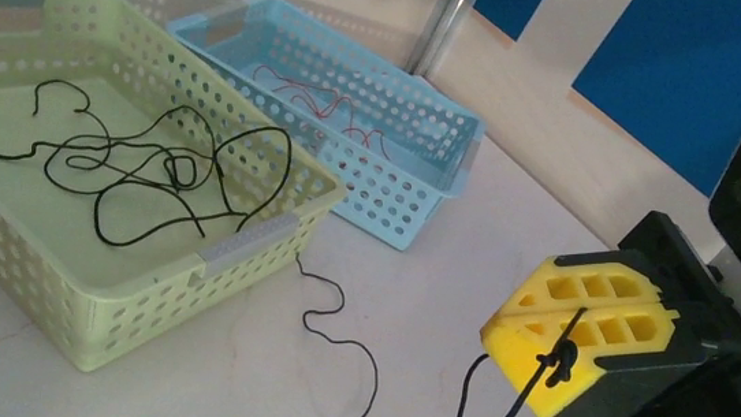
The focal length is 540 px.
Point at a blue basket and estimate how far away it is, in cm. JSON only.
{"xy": [397, 141], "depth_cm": 66.0}
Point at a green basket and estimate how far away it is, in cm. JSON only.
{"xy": [101, 298], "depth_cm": 25.2}
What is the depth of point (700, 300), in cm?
19.8
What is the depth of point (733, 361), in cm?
18.8
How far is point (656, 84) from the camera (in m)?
0.67
